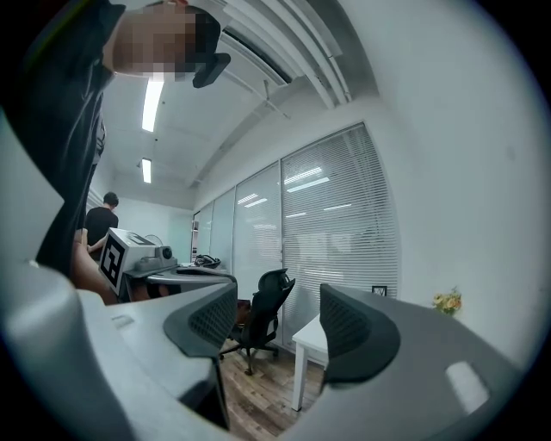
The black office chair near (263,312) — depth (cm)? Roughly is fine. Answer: Looks like 96 centimeters.
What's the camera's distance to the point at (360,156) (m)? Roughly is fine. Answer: 1.05 meters, roughly.
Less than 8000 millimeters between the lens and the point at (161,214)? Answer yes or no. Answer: yes
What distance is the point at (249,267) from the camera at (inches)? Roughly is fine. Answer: 75 inches or so.
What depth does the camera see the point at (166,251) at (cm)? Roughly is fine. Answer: Around 16 centimeters.
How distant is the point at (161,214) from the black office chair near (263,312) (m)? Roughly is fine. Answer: ~4.92 meters
